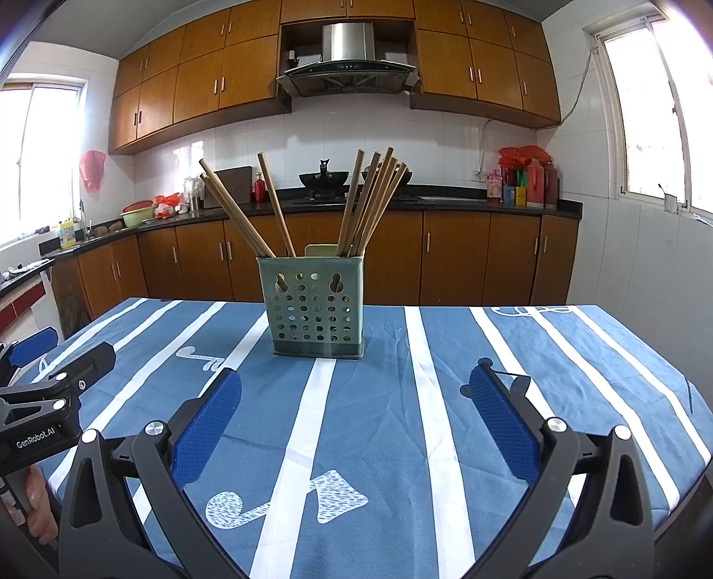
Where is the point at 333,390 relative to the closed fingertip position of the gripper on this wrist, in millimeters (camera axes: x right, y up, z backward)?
(-29, -82, -179)

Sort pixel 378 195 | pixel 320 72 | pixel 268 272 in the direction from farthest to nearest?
pixel 320 72, pixel 268 272, pixel 378 195

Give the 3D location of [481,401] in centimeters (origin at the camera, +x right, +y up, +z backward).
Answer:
(5.0, -4.6, -9.7)

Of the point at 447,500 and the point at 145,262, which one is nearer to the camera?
the point at 447,500

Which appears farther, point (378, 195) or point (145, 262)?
point (145, 262)

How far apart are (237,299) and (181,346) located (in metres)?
1.31

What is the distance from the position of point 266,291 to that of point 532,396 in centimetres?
36.1

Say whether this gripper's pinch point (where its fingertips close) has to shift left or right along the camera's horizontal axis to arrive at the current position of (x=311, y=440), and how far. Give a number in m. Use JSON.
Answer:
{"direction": "left", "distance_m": 0.045}

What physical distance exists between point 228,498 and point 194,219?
65.49 inches

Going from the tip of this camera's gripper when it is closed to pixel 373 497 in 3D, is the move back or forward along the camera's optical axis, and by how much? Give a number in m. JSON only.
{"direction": "forward", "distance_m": 0.047}

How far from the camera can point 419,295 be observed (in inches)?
62.91

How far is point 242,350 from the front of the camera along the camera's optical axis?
0.38 metres

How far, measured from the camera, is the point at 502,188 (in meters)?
1.75

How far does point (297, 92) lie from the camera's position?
1563 millimetres

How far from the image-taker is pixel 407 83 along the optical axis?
4.796ft

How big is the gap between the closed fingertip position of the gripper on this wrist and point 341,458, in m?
0.15

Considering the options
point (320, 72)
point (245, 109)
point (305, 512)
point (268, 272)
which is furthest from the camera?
point (245, 109)

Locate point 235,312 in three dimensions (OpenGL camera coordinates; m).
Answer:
(-0.236, -0.045, -0.502)

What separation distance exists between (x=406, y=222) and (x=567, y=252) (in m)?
1.18

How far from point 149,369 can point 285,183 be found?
1840 mm

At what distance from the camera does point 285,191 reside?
74.99 inches

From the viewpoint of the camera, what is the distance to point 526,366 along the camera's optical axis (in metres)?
0.33

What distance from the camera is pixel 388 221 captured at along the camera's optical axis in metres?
1.45

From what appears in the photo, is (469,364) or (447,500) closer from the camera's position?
(447,500)

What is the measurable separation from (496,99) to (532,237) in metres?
0.95

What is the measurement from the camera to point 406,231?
146.5 cm

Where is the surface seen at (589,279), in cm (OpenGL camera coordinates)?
(154.2, 6.8, -133.4)
